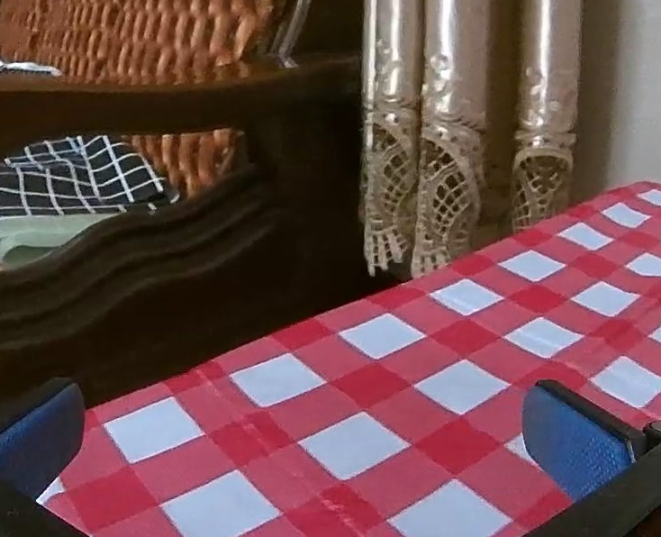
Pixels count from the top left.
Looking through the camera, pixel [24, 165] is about 88.0 centimeters away.
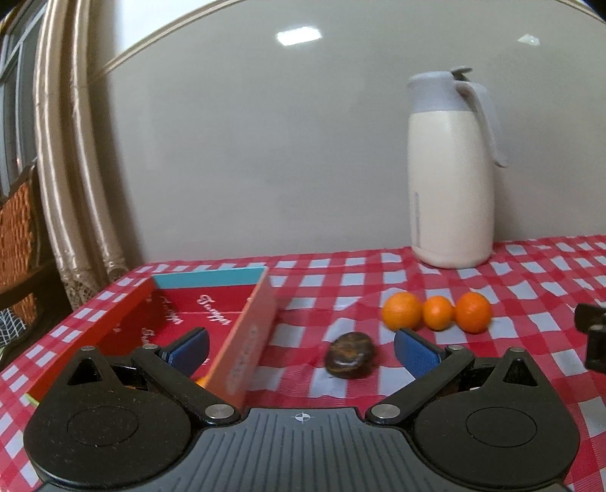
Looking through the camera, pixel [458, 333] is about 23.0 centimeters away.
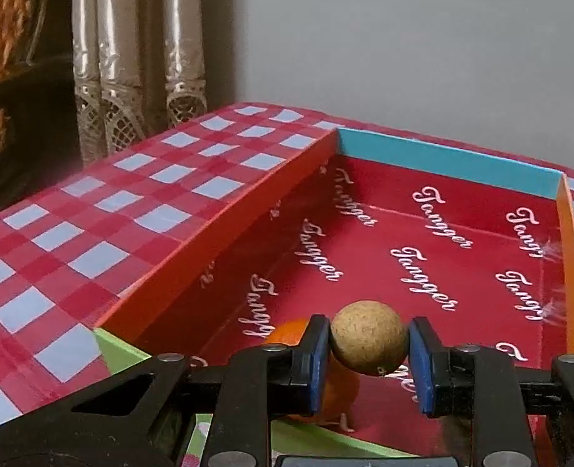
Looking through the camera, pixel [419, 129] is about 54.0 centimeters away.
